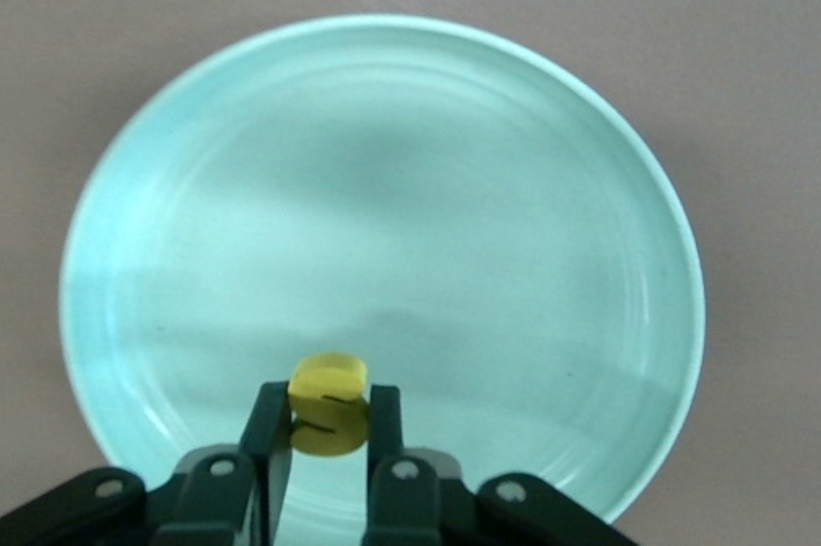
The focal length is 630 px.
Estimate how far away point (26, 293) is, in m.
0.224
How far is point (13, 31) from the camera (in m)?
0.202
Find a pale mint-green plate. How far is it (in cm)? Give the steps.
Location: (390, 189)
Opposite edges: (70, 235), (702, 282)
Size in the image = √((702 - 70)² + (282 - 235)²) = 634 px
Physical size ≈ 18.8 cm
Depth = focal length × physical size / size in the image = 630 × 18.8 / 634 = 18.7 cm
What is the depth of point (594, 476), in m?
0.211
